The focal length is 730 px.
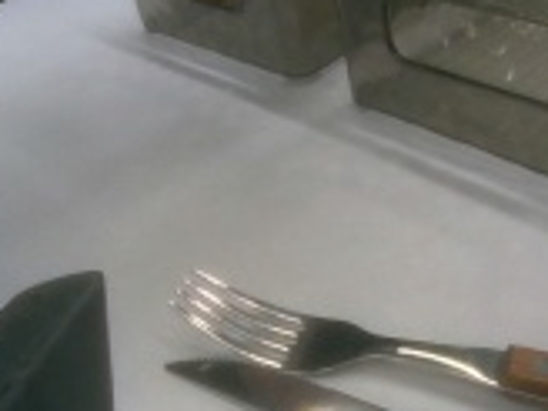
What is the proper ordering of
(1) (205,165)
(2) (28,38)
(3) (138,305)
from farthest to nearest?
(2) (28,38), (1) (205,165), (3) (138,305)

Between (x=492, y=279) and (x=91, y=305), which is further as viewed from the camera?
(x=492, y=279)

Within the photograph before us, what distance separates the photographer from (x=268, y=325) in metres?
0.239

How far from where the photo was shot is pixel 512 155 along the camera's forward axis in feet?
0.902

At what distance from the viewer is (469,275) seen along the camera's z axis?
24.0cm

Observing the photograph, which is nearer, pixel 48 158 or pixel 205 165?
pixel 205 165

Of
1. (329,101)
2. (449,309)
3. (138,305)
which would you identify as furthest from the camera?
(329,101)

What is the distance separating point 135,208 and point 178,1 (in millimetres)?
153

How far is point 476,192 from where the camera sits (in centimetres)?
27.5

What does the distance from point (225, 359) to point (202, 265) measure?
0.050 meters

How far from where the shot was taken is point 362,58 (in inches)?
12.52

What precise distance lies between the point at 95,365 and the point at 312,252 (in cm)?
17.8

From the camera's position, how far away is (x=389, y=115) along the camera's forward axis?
1.062ft

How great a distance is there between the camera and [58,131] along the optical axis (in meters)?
0.378

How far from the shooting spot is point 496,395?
0.660ft

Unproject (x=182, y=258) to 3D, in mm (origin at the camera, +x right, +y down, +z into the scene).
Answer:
(-35, 21, 278)

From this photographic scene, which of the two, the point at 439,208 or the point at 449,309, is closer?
the point at 449,309

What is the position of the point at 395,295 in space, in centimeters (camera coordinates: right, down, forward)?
(4.1, 3.0, 24.0)

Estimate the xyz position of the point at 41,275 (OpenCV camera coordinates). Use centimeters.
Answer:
(-9.1, 2.8, 28.6)

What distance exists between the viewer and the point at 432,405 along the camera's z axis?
20.3 cm

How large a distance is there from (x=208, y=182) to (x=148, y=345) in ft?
0.303

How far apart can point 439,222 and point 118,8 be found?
1.032ft

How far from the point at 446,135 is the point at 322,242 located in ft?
0.246
